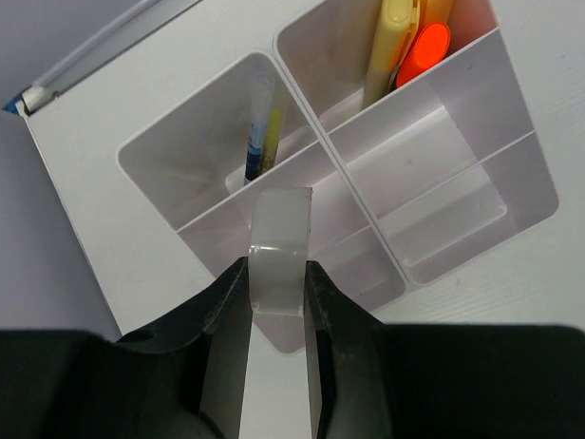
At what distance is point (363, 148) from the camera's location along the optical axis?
0.925 feet

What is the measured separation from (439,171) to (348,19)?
14.0 cm

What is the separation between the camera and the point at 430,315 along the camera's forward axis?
11.17 inches

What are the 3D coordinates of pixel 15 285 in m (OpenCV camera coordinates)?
(-0.229, 0.055, 0.303)

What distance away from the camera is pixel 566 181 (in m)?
0.263

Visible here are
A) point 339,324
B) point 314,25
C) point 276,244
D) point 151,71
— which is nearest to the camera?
point 339,324

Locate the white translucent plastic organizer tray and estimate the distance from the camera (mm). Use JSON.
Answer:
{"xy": [373, 124], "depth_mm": 214}

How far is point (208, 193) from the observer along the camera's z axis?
10.47 inches

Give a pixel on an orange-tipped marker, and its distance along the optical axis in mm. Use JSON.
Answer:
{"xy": [425, 53], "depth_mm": 181}

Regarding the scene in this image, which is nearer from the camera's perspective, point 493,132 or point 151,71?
point 493,132

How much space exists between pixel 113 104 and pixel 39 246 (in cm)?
14.8

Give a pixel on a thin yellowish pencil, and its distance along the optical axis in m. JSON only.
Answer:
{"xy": [271, 134], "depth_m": 0.227}

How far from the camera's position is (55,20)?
31.3 cm

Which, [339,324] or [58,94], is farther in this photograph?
[58,94]

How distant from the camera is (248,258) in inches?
5.52

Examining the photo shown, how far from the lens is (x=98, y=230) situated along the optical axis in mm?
344

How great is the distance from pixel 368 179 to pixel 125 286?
23.7 centimetres

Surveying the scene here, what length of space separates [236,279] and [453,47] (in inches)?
6.97

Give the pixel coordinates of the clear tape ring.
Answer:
(278, 243)

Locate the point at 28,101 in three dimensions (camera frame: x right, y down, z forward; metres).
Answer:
(-0.266, -0.119, 0.372)

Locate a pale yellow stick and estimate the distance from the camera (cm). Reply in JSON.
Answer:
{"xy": [392, 39], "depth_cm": 18.0}

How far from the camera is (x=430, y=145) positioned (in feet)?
0.922
